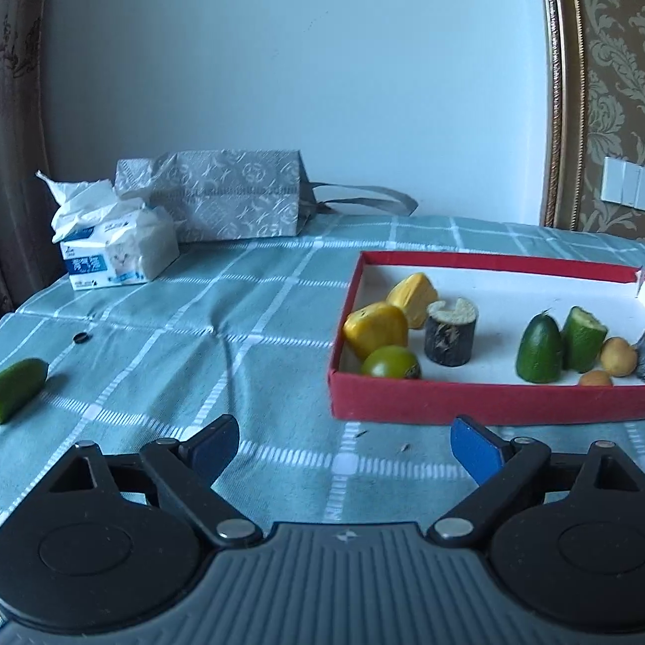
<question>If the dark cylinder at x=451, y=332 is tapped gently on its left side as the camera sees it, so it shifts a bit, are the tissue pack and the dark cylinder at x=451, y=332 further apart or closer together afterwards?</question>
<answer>further apart</answer>
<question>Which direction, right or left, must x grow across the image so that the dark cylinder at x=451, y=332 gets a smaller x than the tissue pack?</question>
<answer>left</answer>
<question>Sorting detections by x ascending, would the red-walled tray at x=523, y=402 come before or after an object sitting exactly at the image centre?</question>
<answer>after</answer>
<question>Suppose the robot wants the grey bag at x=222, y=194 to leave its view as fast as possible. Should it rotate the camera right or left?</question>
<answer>right</answer>
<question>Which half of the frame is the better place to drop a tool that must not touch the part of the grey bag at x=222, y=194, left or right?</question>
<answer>right</answer>
